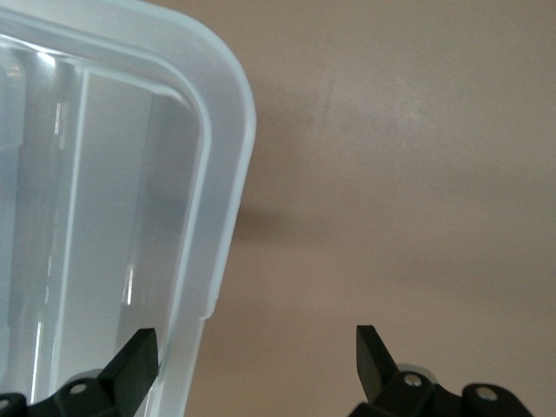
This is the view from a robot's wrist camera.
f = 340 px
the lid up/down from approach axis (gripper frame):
Up by 129 mm
